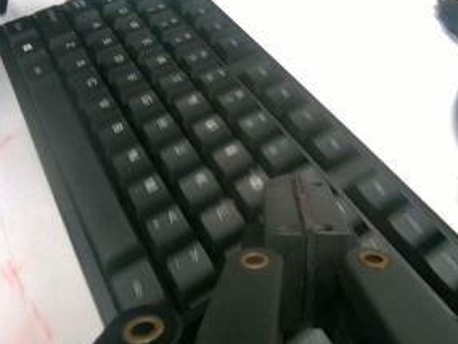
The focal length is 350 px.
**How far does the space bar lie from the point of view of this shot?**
13.5 cm

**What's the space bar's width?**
1.6 cm

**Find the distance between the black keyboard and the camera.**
17.4 cm

